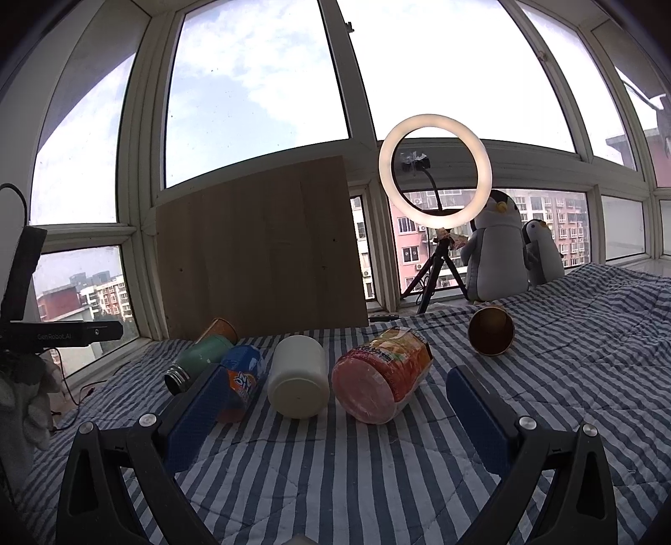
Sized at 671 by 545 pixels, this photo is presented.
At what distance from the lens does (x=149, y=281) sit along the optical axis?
668 mm

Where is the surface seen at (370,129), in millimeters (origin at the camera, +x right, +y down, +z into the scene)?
(84, -420, 570)

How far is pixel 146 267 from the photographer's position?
65.9cm

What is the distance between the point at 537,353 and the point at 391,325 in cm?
28.8

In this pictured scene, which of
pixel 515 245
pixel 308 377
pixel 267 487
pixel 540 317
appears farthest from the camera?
pixel 515 245

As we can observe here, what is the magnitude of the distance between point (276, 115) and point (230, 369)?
65.3cm

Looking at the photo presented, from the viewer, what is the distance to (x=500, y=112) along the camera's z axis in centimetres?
54.8

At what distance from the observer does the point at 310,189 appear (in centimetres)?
55.2

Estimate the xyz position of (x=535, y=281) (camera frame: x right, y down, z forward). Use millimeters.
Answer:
(535, -31, 555)

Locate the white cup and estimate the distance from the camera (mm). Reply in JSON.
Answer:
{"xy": [299, 382], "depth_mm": 254}

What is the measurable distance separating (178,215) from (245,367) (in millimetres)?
518

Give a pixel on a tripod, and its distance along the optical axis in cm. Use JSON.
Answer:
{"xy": [436, 264], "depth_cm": 54.5}

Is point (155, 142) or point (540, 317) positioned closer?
point (540, 317)

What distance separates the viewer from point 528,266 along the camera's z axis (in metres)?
0.55

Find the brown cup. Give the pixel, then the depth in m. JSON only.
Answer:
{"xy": [491, 330], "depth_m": 0.337}

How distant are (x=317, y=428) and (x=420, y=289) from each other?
0.47 metres

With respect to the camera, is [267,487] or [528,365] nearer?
[267,487]

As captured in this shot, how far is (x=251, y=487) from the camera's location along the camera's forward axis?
0.531ft

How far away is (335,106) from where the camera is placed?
573mm

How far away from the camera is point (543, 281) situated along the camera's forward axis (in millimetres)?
541
